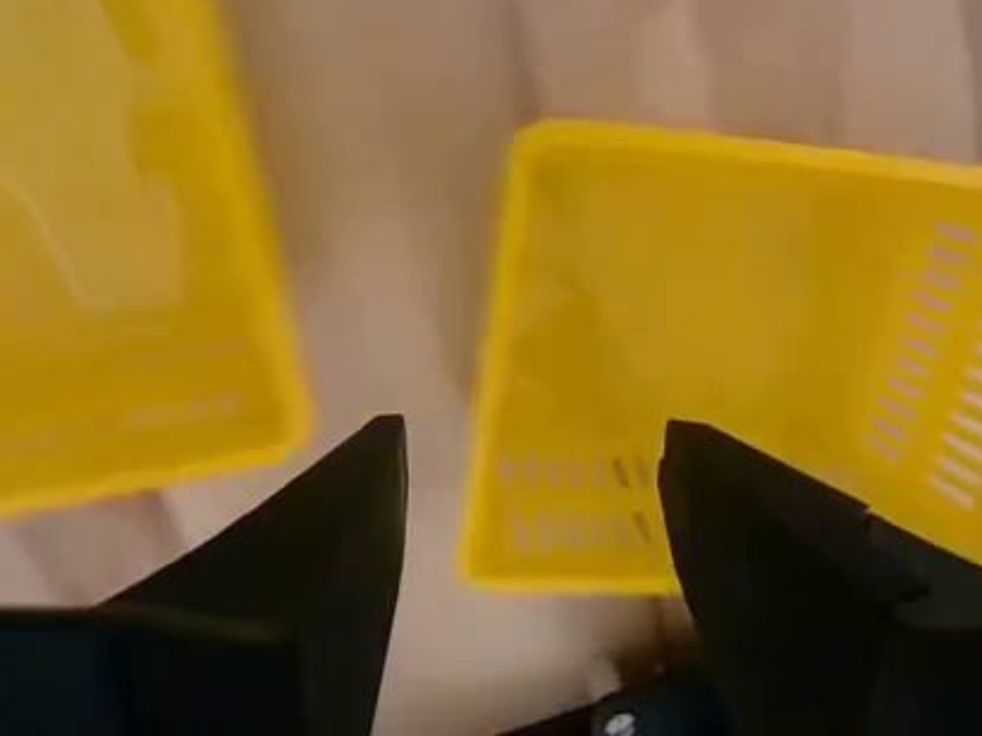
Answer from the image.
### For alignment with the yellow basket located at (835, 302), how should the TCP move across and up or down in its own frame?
Right: 10.0 cm, down: 2.5 cm.

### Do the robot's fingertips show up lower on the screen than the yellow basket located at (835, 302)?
Yes.

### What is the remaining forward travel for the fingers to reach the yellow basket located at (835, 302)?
12.5 cm.

